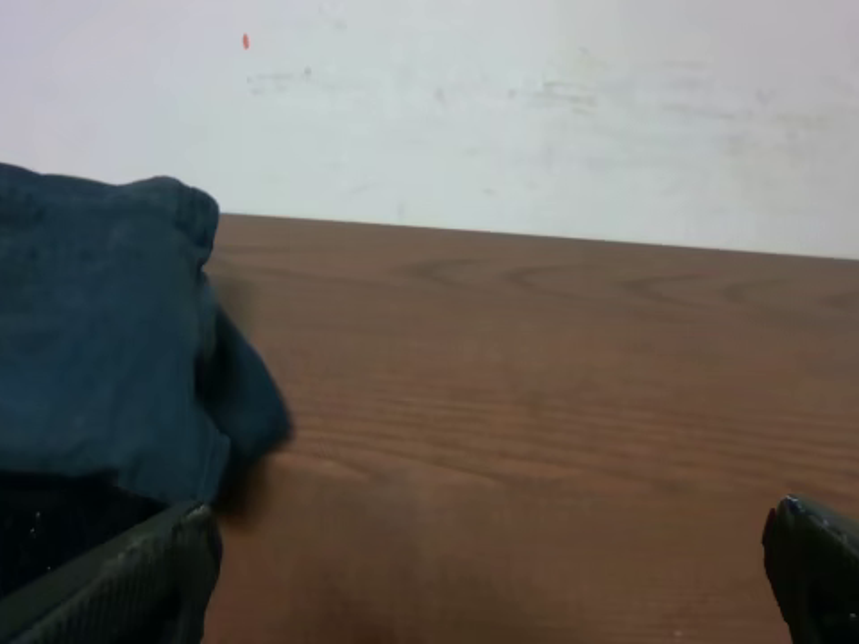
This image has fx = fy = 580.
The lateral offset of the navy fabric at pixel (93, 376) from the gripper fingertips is 0.15 m left.
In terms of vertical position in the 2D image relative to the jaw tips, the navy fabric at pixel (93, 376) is further up.
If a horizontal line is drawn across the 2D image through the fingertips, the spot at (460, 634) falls below it.
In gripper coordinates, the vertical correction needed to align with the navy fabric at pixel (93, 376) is 0.04 m down.
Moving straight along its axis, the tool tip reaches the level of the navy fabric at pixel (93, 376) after 0.12 m.
